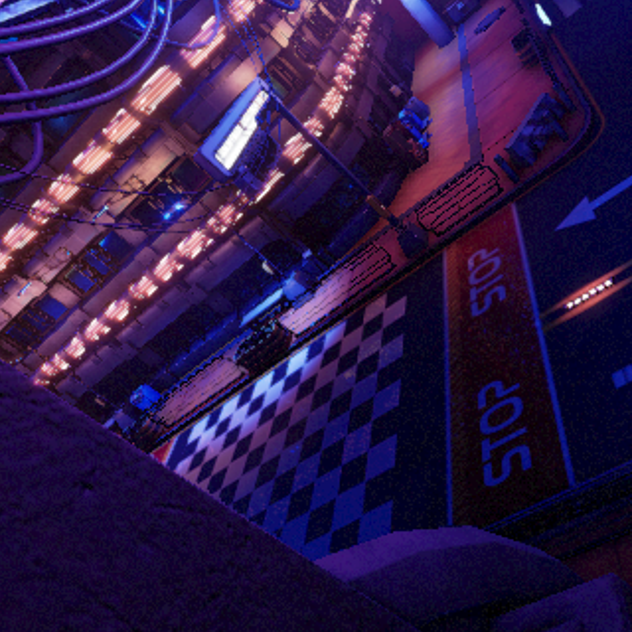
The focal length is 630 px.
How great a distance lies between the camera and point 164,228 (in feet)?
85.5

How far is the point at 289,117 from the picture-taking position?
18.3m

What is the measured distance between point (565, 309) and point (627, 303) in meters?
1.44

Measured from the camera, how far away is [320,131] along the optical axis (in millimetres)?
23267

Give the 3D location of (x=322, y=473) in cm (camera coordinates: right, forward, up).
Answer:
(30, 1648, -388)

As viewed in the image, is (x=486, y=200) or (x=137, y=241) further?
(x=137, y=241)

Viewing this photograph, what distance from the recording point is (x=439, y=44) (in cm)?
3589

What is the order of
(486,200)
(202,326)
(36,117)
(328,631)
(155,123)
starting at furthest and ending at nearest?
(202,326) → (155,123) → (486,200) → (36,117) → (328,631)

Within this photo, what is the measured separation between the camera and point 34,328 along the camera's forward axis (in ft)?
102

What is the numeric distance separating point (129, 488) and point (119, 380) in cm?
3093

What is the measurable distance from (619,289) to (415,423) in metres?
5.48

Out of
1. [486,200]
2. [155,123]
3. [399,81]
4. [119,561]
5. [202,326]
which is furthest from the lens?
[399,81]

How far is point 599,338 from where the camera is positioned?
38.6ft

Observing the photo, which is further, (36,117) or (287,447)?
(287,447)

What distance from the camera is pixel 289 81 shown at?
23876mm

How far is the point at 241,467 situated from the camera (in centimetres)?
2028

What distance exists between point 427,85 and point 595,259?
22.6 m

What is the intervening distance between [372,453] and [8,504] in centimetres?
1321

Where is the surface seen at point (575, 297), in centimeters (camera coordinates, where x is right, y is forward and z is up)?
(567, 1307, 43)

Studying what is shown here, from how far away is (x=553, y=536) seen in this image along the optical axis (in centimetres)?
908

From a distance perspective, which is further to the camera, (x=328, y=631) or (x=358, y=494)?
(x=358, y=494)

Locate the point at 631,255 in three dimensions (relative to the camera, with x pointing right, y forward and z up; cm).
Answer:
(668, 1250, 128)

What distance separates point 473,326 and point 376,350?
12.4 feet
